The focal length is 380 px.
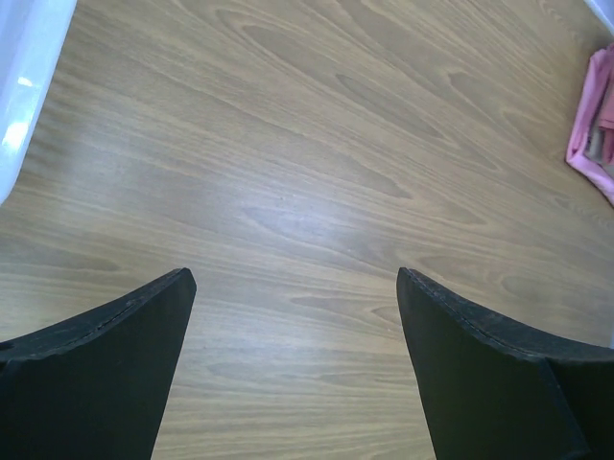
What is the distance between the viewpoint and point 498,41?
0.46m

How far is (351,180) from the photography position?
0.37 m

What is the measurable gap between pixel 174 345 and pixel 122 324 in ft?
0.13

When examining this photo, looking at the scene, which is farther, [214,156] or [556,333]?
[556,333]

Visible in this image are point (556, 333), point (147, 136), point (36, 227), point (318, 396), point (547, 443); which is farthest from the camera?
point (556, 333)

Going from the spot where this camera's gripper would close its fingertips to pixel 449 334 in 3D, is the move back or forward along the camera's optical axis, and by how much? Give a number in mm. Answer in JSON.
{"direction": "back", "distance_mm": 51}

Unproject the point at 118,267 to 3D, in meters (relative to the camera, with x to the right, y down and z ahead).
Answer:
(-0.140, 0.024, 0.273)

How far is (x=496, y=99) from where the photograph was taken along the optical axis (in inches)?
18.39

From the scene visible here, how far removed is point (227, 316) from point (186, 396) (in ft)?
0.23

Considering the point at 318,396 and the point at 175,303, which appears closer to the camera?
the point at 175,303

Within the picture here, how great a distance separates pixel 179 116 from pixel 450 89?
0.999 feet

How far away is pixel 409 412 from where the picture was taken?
0.43 metres

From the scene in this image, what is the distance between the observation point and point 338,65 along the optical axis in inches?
13.86

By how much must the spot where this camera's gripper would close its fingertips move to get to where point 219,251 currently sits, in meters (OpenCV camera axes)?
(-0.069, -0.003, 0.161)

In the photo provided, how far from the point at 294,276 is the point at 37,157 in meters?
0.21

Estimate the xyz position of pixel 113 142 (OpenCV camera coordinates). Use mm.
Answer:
(-140, -67, 266)

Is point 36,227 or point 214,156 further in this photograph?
point 214,156

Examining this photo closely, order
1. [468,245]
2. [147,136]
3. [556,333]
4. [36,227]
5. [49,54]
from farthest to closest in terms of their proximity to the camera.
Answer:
[556,333] > [468,245] > [147,136] > [36,227] > [49,54]

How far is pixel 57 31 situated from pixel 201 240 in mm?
168

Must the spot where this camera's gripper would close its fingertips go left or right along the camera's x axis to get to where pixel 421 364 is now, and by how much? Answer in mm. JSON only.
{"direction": "right", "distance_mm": 43}

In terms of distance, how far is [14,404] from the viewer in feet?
0.20

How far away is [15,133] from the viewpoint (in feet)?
0.52

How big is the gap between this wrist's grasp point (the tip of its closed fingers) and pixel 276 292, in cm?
19.4

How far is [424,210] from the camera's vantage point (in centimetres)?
42.0

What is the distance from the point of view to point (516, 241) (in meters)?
0.51

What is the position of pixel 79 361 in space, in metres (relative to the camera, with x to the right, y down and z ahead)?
(-0.048, 0.026, 0.077)

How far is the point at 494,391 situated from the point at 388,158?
33.7 centimetres
